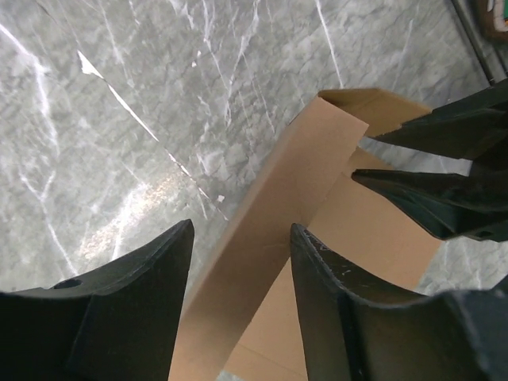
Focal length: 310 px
range to the box at 239,321 from gripper tips = 4.9 cm
